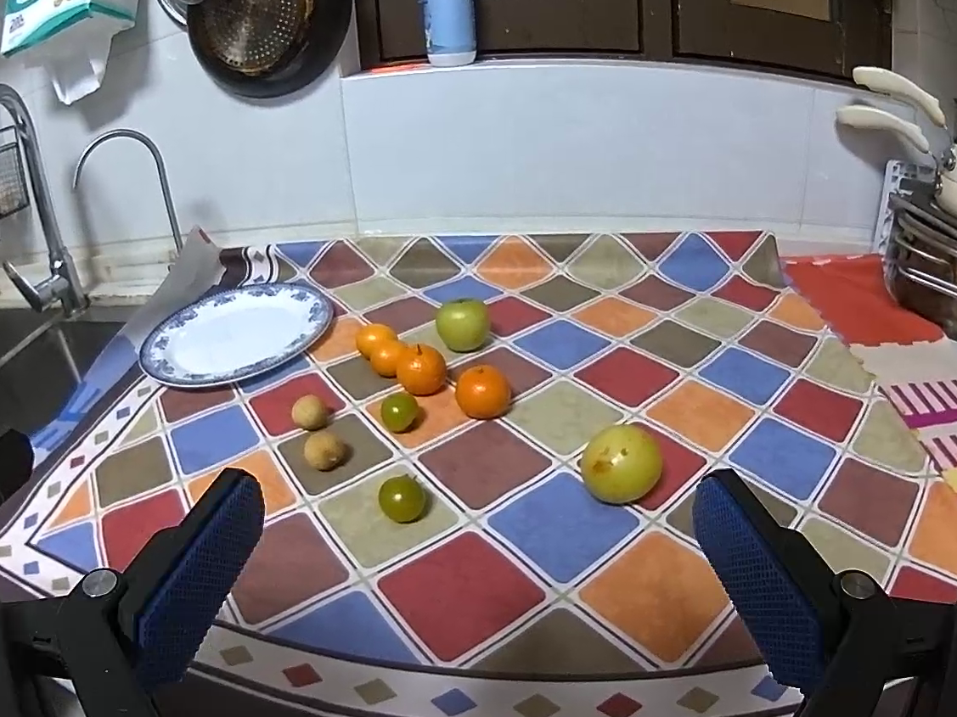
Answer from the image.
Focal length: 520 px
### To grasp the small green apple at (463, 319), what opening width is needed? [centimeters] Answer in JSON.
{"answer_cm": 4.7}

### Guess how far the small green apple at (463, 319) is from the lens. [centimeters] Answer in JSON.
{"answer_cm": 45.7}

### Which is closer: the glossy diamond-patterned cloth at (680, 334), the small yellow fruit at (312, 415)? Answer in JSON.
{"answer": "small yellow fruit"}

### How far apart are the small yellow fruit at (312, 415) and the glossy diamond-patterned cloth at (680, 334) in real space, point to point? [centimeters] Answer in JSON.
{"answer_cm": 34.3}

